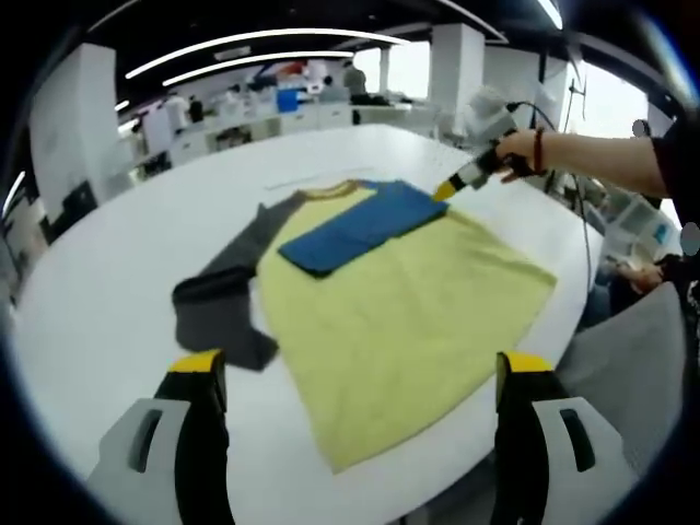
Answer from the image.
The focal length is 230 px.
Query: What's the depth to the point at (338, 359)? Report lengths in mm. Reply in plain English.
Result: Looking through the camera, the point at (338, 359) is about 200 mm away.
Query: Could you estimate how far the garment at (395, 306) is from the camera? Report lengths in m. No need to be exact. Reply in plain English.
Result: Along the camera's viewing axis, the garment at (395, 306) is 0.25 m out.
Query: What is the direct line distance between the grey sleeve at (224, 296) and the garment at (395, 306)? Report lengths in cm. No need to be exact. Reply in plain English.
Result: The direct distance between the grey sleeve at (224, 296) and the garment at (395, 306) works out to 20 cm.
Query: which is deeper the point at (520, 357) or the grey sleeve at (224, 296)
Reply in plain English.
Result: Between the point at (520, 357) and the grey sleeve at (224, 296), the greater distance from the camera belongs to the grey sleeve at (224, 296).
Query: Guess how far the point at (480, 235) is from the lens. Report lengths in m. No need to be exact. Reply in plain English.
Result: Along the camera's viewing axis, the point at (480, 235) is 0.35 m out.
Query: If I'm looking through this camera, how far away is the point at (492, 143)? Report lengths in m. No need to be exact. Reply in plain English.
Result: The estimated depth of the point at (492, 143) from the camera is 0.26 m.
